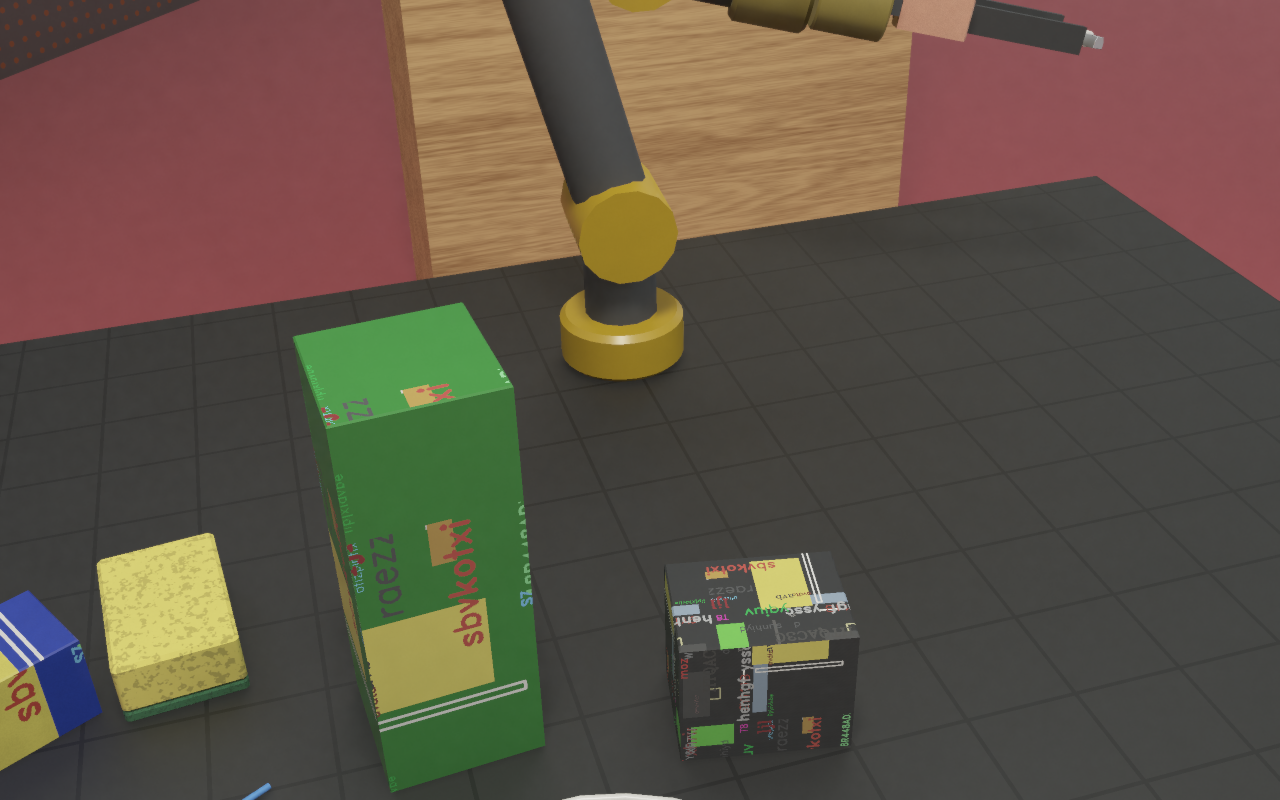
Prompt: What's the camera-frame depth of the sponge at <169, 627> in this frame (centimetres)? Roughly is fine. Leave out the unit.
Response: 67

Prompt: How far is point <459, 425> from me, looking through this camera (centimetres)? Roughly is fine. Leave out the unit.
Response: 54

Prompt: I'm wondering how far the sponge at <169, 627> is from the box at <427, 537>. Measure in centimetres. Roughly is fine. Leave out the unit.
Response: 19

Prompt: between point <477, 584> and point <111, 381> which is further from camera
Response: point <111, 381>

